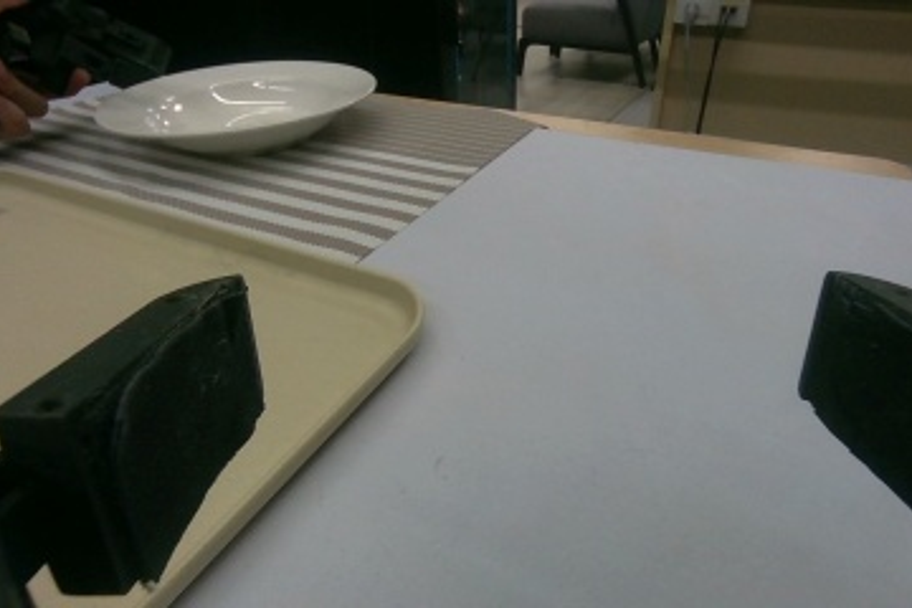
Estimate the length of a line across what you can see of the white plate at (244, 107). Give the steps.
True size ~ 18.7 cm
Edge pixels: (97, 121), (357, 99)
Size in pixels = sqrt((357 - 97)**2 + (121 - 99)**2) = 261 px
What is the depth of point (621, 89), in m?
3.146
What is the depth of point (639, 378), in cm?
21.9
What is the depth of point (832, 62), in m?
1.250
